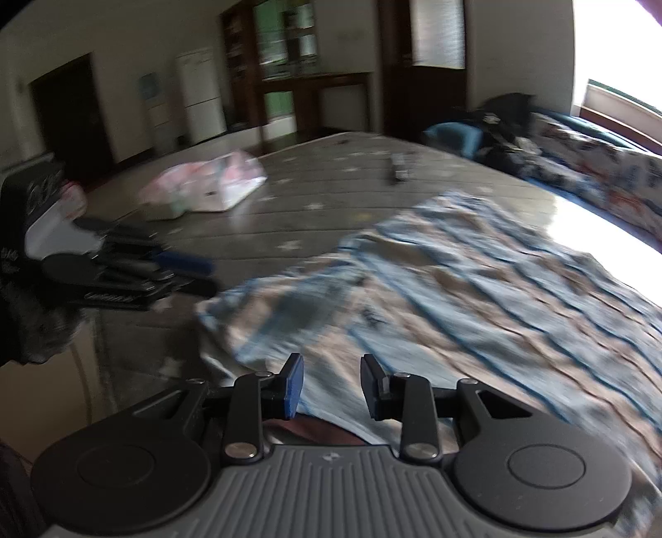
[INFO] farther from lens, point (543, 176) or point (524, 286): point (543, 176)
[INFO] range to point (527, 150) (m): 1.24
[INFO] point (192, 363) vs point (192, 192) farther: point (192, 192)
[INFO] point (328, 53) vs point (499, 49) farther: point (328, 53)
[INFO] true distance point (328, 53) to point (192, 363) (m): 3.27
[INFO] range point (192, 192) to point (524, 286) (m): 0.47
